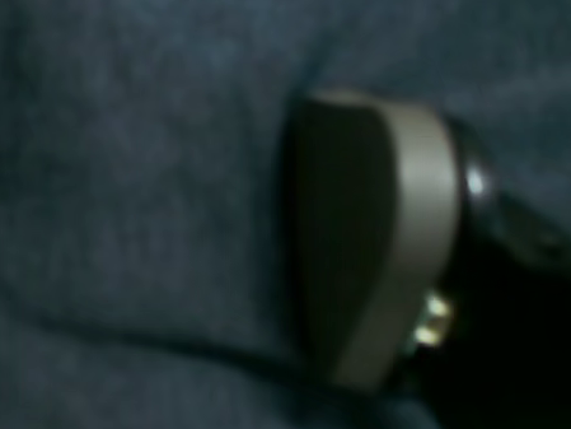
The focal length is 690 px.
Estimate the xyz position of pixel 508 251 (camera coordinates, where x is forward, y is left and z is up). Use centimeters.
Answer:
(8.0, -2.2, -0.4)

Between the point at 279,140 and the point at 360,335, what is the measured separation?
38 mm

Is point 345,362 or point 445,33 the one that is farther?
point 445,33

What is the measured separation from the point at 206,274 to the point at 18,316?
1.16 inches

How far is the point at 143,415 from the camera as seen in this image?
102 millimetres

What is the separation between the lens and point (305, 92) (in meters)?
0.116

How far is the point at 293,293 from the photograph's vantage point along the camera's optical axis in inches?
4.33

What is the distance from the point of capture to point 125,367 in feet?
0.336

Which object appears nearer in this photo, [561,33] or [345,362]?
[345,362]

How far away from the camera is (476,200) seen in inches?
3.25

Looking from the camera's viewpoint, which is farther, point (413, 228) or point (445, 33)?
point (445, 33)

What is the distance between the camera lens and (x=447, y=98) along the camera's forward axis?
12.3 centimetres

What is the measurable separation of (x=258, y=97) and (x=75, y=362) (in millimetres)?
51

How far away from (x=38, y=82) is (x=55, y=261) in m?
0.028

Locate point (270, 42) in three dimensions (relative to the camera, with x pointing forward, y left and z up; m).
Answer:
(0.115, 0.003, 0.028)

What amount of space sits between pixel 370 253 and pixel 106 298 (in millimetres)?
40

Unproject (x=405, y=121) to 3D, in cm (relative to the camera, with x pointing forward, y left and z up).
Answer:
(8.4, -1.3, 1.1)

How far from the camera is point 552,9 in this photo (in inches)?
5.09

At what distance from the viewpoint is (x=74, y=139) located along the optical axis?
0.103m

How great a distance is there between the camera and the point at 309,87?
0.382 feet

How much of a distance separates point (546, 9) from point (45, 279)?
0.095m
